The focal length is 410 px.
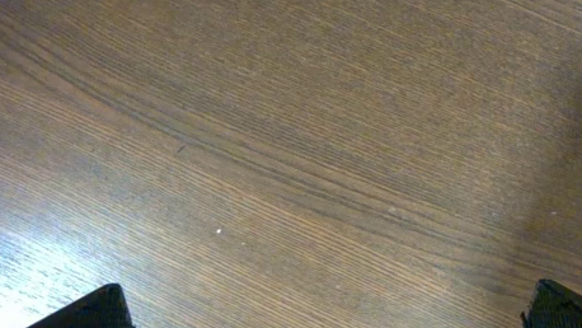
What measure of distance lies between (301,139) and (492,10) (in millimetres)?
148

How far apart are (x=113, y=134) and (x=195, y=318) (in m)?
0.135

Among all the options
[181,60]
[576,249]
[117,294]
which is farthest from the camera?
[181,60]

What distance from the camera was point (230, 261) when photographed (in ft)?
0.908

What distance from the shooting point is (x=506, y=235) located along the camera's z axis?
24.6 centimetres

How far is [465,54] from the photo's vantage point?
25.3 cm

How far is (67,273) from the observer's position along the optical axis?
296 mm

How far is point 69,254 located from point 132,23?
0.536ft

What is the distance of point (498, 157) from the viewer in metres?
0.248

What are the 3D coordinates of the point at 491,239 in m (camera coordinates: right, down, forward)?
(0.126, 0.048, 0.248)

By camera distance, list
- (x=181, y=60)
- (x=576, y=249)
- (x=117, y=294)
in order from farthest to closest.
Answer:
(x=181, y=60) → (x=576, y=249) → (x=117, y=294)

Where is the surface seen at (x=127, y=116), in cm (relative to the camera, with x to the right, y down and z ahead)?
(-10.9, -3.2, 29.0)

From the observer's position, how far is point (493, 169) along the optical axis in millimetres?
248

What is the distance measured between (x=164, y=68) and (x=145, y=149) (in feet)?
0.185

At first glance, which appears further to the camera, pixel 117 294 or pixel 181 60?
pixel 181 60

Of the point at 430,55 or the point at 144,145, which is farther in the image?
the point at 144,145

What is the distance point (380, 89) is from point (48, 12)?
23.6cm

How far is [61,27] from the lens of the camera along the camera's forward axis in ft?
0.984

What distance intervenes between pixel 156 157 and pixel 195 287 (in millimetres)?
91

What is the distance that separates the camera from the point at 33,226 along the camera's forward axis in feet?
0.987

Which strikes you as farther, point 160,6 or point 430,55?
point 160,6

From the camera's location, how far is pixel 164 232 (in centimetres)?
28.5

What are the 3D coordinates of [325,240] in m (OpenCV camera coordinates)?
(0.023, 0.049, 0.266)
